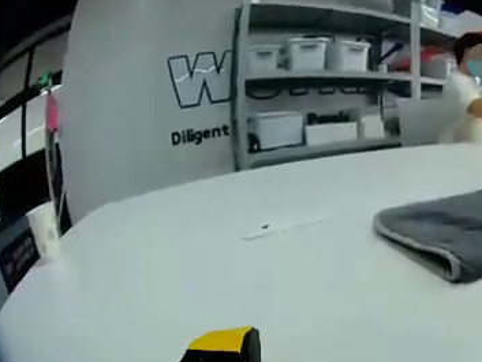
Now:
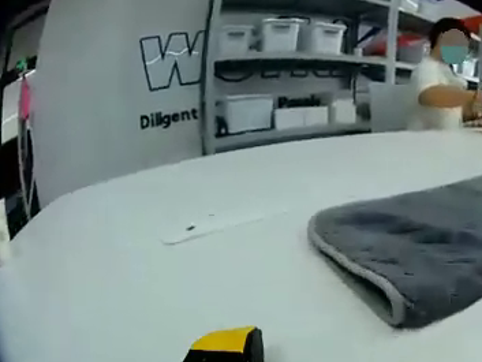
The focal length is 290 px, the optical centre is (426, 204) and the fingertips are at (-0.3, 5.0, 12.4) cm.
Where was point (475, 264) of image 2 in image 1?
out of view
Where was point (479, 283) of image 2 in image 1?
out of view
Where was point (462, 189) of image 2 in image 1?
out of view
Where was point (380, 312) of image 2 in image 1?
[440, 273]
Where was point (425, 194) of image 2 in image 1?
[465, 197]
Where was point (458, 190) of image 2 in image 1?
out of view
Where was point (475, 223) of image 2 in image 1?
out of view
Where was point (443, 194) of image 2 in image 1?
[479, 197]
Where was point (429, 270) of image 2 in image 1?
[475, 245]
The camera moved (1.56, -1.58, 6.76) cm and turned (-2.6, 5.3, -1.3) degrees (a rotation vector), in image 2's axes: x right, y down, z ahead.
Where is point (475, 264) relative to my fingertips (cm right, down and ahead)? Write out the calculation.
Same point in image 1: out of view, so can't triangulate
Depth ≈ 18.6 cm
Right of the camera ≈ 3.3 cm
Down from the camera ≈ 4.0 cm
From the fingertips = (right, down, depth) - fingertips = (3.3, 4.0, 18.6) - (-0.3, 5.0, 12.4) = (3.6, -1.0, 6.2) cm
Between the fingers? no
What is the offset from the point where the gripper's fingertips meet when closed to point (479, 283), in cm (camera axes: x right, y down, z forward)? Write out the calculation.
Same point in image 1: out of view, so can't triangulate
Depth ≈ 16.5 cm
Right of the camera ≈ 3.2 cm
Down from the camera ≈ 4.7 cm
From the fingertips = (right, down, depth) - fingertips = (3.2, 4.7, 16.5) - (-0.3, 5.0, 12.4) = (3.5, -0.3, 4.1) cm
Between the fingers? no
